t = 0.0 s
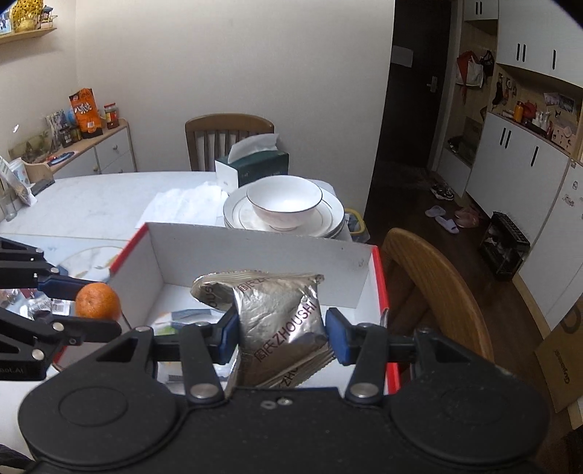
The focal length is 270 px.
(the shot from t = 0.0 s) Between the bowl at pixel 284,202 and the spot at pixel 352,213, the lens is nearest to the bowl at pixel 284,202.
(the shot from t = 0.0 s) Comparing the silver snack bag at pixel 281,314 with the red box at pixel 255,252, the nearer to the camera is the silver snack bag.
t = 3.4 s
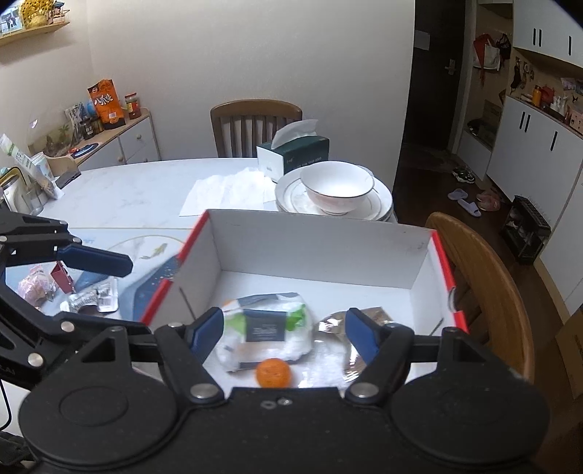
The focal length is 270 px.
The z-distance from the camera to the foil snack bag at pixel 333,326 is 28.2 cm.
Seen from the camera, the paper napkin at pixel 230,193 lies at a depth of 54.0 cm.
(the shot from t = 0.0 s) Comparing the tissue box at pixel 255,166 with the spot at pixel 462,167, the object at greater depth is the spot at pixel 462,167.
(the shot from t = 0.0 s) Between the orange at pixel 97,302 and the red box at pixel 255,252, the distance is 19.0 cm.
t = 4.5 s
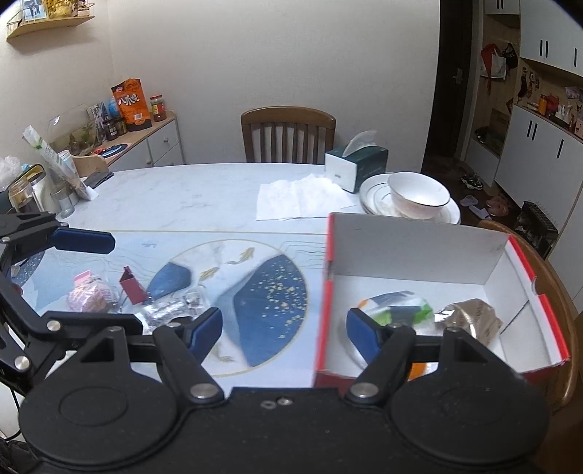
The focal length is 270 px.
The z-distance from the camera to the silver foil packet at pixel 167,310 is 32.8 cm.
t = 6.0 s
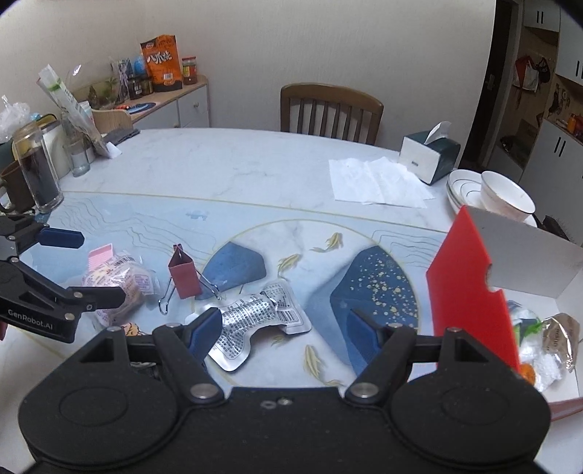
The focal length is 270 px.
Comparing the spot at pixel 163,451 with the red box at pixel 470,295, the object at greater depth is the red box at pixel 470,295.
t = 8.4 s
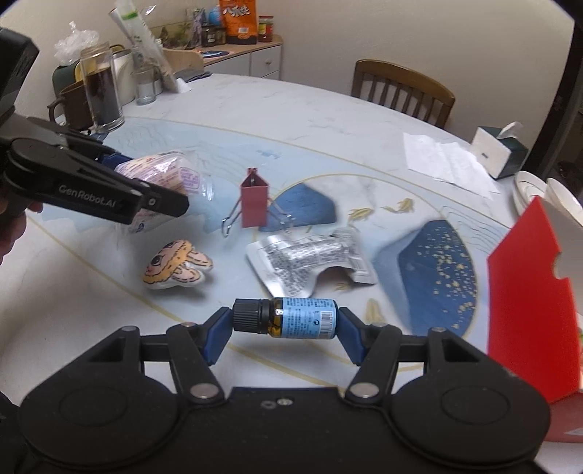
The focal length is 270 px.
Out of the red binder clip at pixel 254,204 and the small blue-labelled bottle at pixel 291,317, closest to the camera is the small blue-labelled bottle.
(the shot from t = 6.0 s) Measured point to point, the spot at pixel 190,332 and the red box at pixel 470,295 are 22.2 cm apart.
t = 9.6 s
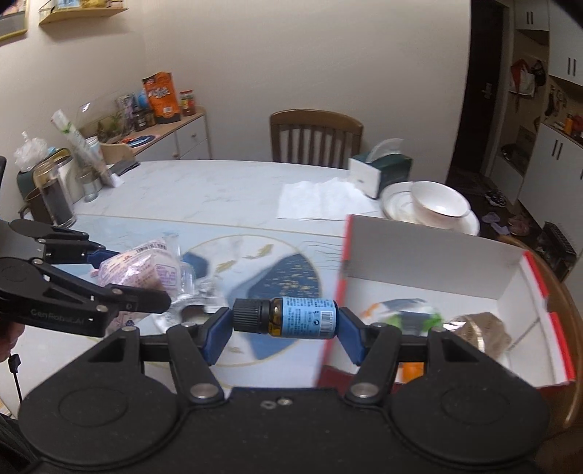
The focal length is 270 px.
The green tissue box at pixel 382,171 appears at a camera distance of 52.6 cm.
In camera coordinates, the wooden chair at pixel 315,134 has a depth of 123.2 cm.
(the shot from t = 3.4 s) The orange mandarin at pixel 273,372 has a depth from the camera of 24.8 cm.
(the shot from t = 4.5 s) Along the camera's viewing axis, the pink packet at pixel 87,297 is 30.8 cm out.
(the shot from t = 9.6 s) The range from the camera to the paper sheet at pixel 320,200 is 55.6 cm.
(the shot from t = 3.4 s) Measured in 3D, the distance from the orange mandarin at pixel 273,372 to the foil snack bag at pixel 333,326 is 8.1 cm.
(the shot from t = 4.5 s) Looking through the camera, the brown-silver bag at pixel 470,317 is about 26.4 cm away.
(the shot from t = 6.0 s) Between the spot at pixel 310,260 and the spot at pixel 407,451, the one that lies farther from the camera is the spot at pixel 310,260.
